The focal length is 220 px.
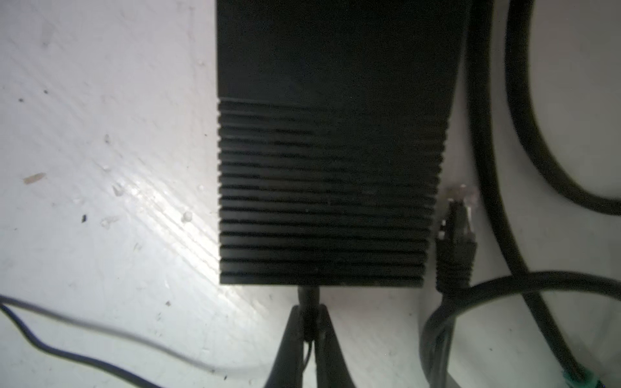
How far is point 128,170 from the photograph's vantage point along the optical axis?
8.4 cm

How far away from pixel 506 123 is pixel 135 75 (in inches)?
5.68

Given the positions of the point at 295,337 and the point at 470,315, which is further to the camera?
the point at 470,315

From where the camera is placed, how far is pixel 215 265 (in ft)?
0.311

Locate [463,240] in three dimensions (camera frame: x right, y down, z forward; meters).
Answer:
(0.062, 0.019, 0.088)

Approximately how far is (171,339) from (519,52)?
0.591ft

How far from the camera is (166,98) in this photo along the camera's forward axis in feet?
0.259

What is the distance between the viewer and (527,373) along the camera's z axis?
0.395 ft

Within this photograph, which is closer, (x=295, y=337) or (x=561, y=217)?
(x=295, y=337)

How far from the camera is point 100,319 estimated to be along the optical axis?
0.315ft

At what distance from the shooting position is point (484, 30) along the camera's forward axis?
0.256 ft

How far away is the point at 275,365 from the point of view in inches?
2.48

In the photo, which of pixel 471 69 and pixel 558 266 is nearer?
pixel 471 69

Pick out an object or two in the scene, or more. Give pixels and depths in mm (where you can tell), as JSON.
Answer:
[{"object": "table", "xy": [100, 201], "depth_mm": 86}, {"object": "black plug", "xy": [308, 295], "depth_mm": 86}, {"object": "switch", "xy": [322, 168]}]

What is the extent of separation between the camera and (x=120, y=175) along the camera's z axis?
8.4 cm

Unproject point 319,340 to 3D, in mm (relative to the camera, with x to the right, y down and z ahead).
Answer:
(3, 46, 72)

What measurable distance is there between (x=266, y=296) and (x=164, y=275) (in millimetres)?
45

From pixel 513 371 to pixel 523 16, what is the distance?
16.1 centimetres
